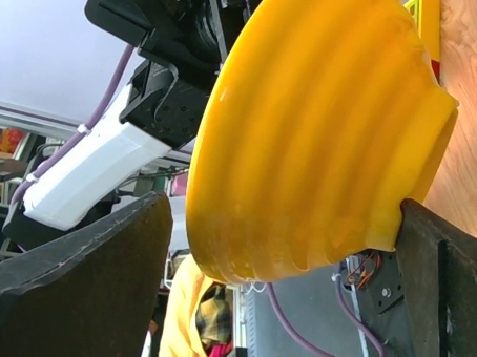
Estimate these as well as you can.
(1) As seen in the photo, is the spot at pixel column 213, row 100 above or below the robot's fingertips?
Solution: The spot at pixel column 213, row 100 appears above the robot's fingertips in the photo.
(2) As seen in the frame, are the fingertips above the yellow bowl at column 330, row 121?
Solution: No.
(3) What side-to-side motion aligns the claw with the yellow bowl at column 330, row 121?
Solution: Roughly 1.4cm right for the yellow bowl at column 330, row 121.
